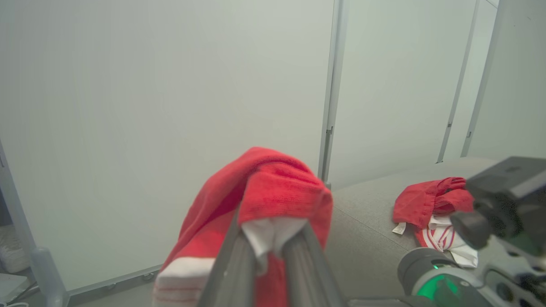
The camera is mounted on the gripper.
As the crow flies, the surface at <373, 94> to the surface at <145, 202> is 40 inches.
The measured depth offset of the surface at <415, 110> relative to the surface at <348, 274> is 26 inches.
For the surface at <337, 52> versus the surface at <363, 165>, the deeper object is the surface at <363, 165>.
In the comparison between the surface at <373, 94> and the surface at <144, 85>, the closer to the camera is the surface at <144, 85>.
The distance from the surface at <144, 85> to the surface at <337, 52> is 27 inches.
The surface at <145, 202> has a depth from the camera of 26 inches.
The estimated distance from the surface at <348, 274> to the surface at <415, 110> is 41 inches.
